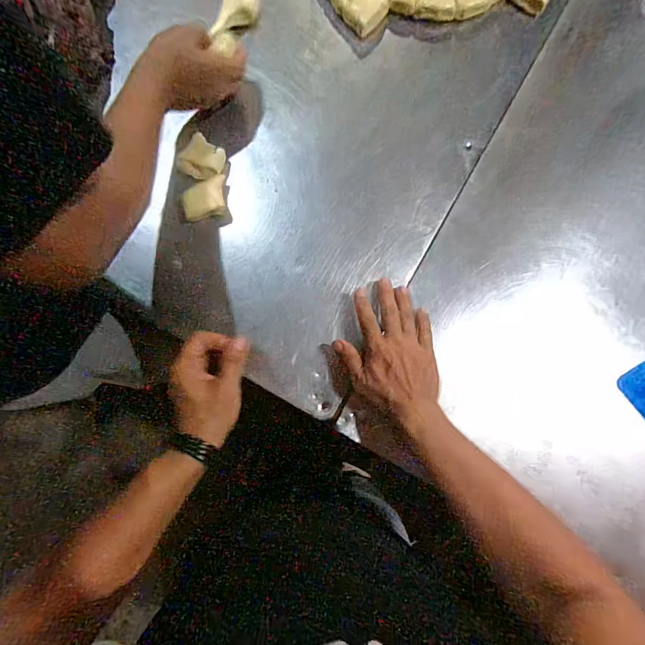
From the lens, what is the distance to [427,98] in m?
0.559

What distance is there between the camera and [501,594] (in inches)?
12.52

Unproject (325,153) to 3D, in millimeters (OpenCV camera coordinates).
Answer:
(2, -226, 538)

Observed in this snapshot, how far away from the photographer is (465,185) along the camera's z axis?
537 mm

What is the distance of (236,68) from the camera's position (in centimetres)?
52.2

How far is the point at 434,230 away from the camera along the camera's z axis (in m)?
0.524

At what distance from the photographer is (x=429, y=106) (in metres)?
0.557

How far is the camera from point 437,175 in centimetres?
53.9

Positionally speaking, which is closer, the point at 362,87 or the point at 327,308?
the point at 327,308

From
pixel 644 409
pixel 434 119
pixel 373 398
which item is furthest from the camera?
pixel 434 119

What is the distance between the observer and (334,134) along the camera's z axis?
54.3cm

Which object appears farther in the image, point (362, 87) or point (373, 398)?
point (362, 87)

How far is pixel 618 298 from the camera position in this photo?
1.655ft

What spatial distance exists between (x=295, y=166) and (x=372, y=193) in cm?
10.9

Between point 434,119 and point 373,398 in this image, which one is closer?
point 373,398

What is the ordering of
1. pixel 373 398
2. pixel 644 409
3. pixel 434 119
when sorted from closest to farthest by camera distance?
pixel 373 398 < pixel 644 409 < pixel 434 119

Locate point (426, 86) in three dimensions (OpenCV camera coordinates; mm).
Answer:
(142, -323, 561)

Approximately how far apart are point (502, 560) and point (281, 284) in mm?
374

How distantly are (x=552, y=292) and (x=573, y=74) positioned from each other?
1.062 feet

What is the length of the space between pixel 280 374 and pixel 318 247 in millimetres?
173

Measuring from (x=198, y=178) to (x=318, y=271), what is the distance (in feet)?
0.651

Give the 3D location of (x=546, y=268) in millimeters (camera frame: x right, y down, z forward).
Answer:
(284, -67, 505)

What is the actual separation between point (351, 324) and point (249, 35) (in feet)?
1.415
